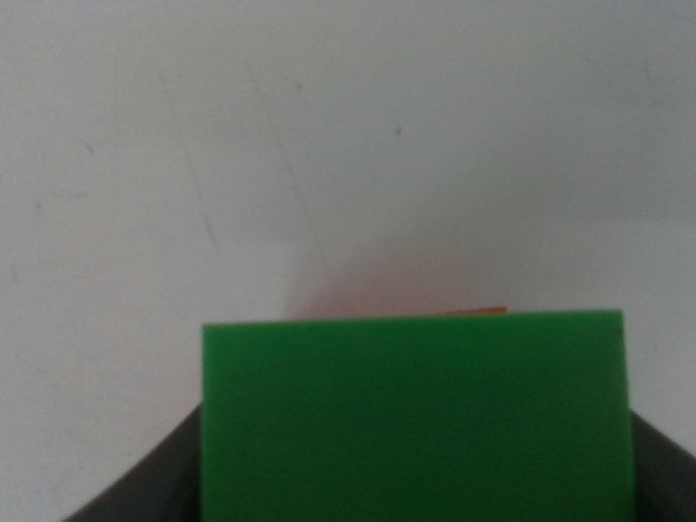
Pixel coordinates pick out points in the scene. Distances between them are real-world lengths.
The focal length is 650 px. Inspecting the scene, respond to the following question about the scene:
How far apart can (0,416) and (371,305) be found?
0.098 metres

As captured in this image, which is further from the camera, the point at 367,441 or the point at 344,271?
the point at 344,271

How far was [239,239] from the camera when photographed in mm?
175

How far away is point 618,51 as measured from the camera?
6.93 inches

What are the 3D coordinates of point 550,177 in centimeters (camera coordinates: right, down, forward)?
(5.4, -2.3, 17.4)

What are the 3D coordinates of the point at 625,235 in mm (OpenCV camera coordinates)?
(75, -7, 172)

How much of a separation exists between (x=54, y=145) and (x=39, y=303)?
1.63 inches

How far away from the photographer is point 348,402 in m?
0.083

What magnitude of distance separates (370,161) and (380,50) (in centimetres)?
3.1

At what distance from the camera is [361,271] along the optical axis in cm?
17.3

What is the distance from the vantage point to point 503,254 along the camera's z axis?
173mm

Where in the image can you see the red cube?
[486,311]

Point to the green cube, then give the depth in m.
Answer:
(411, 421), 0.082 m

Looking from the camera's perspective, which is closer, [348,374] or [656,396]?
[348,374]

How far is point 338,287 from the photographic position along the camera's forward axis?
0.568 ft

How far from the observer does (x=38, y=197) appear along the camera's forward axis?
17.7 centimetres

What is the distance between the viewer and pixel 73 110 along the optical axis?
0.585ft
